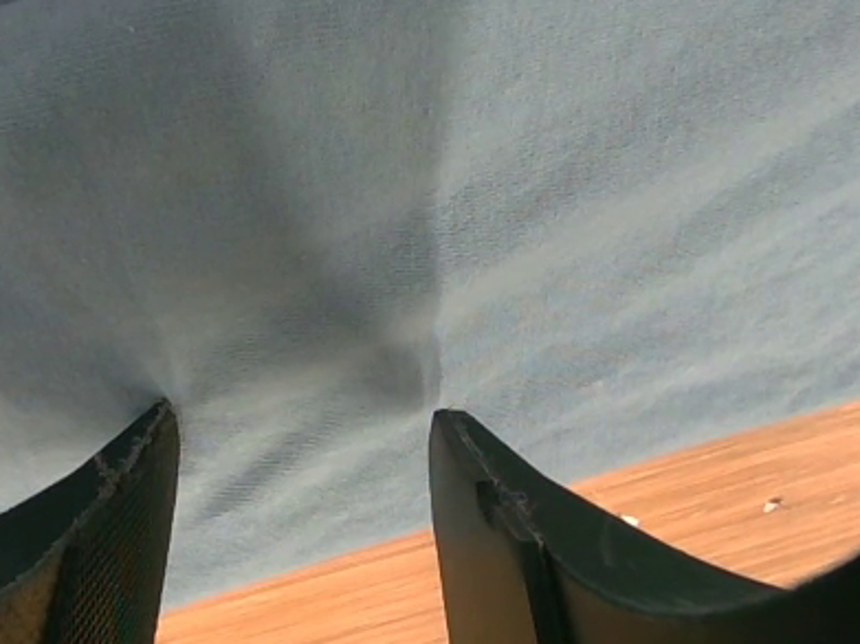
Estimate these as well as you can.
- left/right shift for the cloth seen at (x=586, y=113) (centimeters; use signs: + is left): -4
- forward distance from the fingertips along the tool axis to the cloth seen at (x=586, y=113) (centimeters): 2
